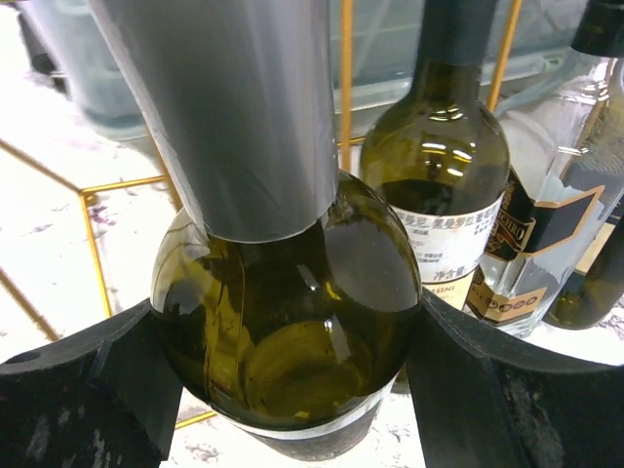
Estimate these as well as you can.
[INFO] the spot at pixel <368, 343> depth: 9.6 cm
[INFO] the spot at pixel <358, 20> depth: 18.4 cm
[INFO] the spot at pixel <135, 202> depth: 31.5 cm
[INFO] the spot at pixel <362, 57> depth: 21.4 cm
